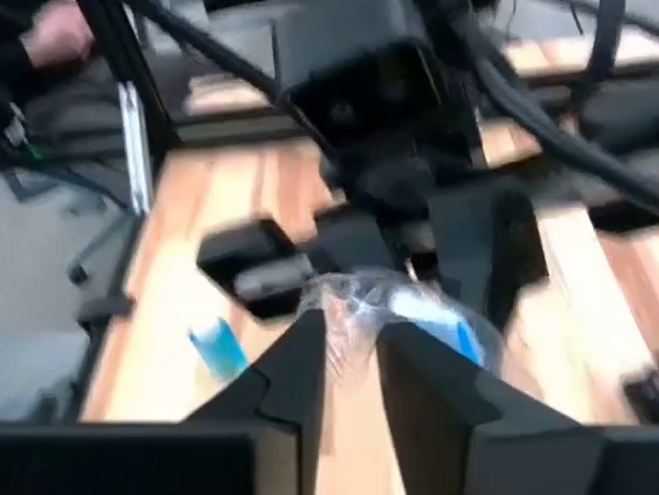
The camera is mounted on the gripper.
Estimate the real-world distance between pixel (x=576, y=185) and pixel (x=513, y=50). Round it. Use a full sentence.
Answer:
distance from pixel (x=576, y=185) to pixel (x=513, y=50) is roughly 62 centimetres
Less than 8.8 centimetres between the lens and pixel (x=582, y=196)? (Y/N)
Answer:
N
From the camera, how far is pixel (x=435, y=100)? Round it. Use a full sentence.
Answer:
The distance between the camera and pixel (x=435, y=100) comes out to 16 centimetres.
